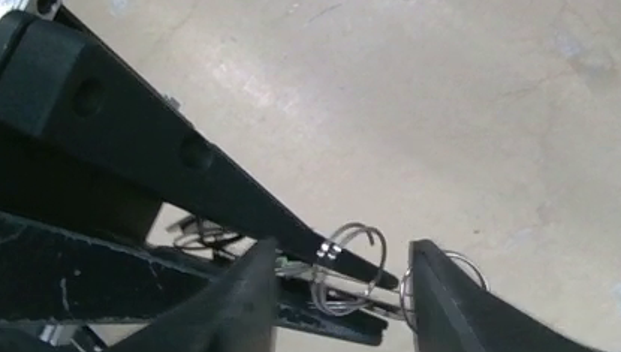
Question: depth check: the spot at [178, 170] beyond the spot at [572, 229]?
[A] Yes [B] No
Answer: B

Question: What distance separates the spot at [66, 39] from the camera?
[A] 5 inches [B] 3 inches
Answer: A

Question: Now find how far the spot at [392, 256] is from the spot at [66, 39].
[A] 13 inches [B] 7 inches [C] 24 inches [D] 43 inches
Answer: A

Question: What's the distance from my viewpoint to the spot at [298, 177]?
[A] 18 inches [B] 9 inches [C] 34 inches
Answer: A

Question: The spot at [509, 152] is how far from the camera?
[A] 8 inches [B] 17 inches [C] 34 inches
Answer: B

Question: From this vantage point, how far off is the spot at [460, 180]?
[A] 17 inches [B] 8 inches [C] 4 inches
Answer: A

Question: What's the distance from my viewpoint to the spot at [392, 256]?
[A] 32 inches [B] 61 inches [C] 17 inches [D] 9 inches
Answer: C

